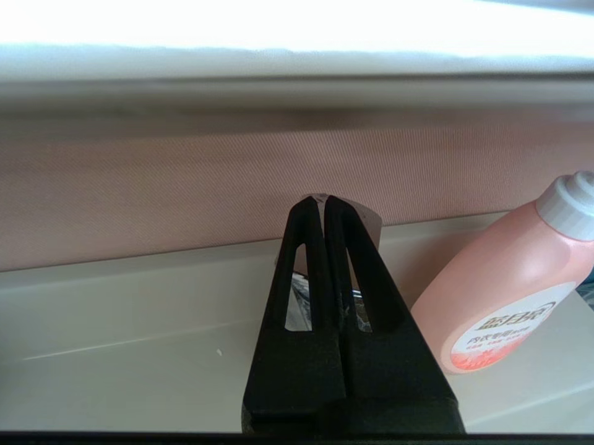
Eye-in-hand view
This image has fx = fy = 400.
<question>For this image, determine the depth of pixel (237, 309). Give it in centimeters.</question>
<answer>31.0 cm</answer>
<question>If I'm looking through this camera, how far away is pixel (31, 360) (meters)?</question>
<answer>0.276 m</answer>
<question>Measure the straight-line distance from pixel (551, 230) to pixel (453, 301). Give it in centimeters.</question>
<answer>7.1 cm</answer>
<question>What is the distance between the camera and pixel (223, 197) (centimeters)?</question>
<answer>25.2 cm</answer>
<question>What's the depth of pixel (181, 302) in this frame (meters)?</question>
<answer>0.286 m</answer>
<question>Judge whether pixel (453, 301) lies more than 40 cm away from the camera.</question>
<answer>no</answer>
